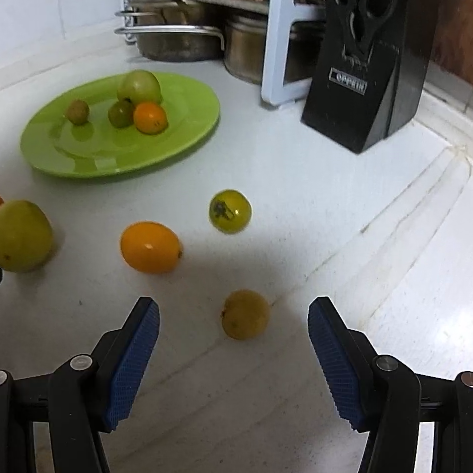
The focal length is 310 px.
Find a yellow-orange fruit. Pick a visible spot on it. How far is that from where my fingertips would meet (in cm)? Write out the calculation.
Where the fingertips would meet: at (236, 303), depth ~ 12.9 cm
Yellow-orange fruit: at (151, 248), depth ~ 17.6 cm
Forward = object depth - fingertip depth = 17.6 - 12.9 = 4.7 cm
Right of the fingertips ~ -5.0 cm
Down from the fingertips ~ -1.9 cm
Straight-line distance = sqrt(forward**2 + right**2 + down**2) = sqrt(4.7**2 + (-5.0)**2 + (-1.9)**2) = 7.1 cm
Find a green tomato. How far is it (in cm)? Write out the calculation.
Location: (230, 211)
Edge pixels: (214, 196), (245, 227)
Apparent size = sqrt((245 - 214)**2 + (227 - 196)**2) = 44 px
True size ~ 3.0 cm
Distance = focal length * true size / apparent size = 310 * 3.0 / 44 = 21.1 cm
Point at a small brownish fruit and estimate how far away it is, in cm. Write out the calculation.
Location: (244, 314)
Edge pixels: (237, 340), (253, 290)
Apparent size = sqrt((253 - 237)**2 + (340 - 290)**2) = 52 px
True size ~ 2.8 cm
Distance = focal length * true size / apparent size = 310 * 2.8 / 52 = 16.7 cm
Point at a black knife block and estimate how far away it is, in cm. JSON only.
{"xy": [369, 50], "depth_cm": 23.4}
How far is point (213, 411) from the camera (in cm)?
13.7
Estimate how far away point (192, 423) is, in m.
0.132
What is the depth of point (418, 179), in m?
0.282
